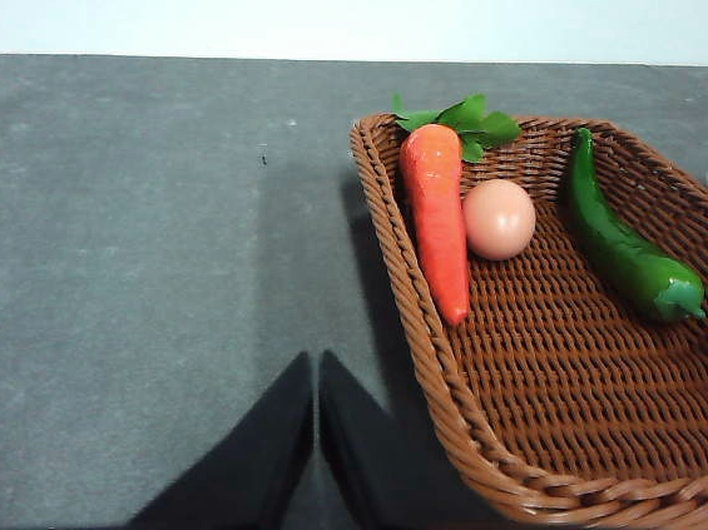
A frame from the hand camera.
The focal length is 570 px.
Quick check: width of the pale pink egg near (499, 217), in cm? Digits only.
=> 4.1
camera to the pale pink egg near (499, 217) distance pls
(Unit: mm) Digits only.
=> 326
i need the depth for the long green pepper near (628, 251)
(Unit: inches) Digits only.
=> 12.3
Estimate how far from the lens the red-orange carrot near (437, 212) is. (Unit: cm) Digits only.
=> 32.5
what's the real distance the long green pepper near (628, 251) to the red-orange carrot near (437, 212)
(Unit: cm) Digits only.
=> 10.4
